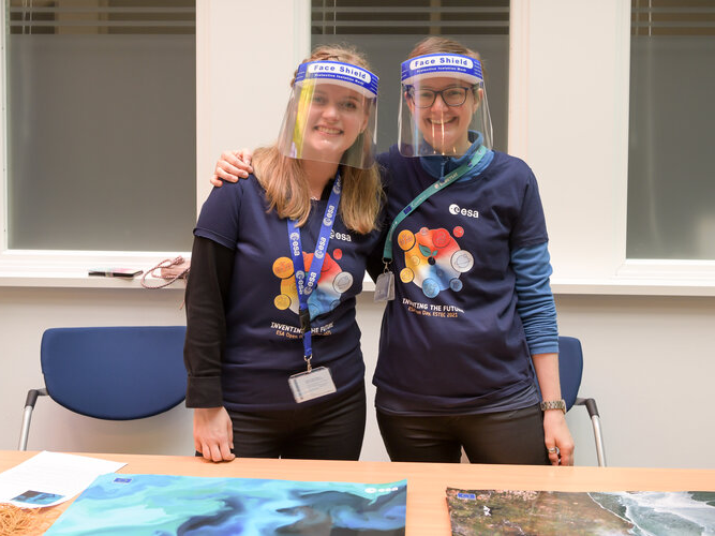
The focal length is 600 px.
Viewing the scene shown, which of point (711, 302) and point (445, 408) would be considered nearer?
point (445, 408)

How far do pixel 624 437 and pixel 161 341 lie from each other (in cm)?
200

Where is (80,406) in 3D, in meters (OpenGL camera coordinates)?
(-1.09, -0.54, -2.35)

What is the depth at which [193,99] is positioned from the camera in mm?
2794

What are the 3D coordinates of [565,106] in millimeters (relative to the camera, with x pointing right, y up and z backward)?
(867, 673, -2513)

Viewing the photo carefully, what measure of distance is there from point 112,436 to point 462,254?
1981 mm

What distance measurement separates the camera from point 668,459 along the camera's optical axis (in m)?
2.58

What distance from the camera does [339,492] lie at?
109 cm

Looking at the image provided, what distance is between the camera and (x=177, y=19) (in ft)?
9.03

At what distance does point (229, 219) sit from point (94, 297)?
5.23 ft

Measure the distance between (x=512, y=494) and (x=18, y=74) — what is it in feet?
9.30

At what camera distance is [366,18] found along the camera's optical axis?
8.94 feet

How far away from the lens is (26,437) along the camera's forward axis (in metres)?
2.30

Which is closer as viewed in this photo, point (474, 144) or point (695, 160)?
point (474, 144)

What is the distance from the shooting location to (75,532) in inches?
37.4

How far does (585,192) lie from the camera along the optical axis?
100.0 inches

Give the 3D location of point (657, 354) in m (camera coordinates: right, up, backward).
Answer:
(1.27, -0.37, -2.56)

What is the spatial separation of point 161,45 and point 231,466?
2.19 metres

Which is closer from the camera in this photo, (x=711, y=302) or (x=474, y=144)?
(x=474, y=144)

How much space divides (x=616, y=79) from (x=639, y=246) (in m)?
0.74

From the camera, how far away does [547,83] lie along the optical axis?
2.51 meters
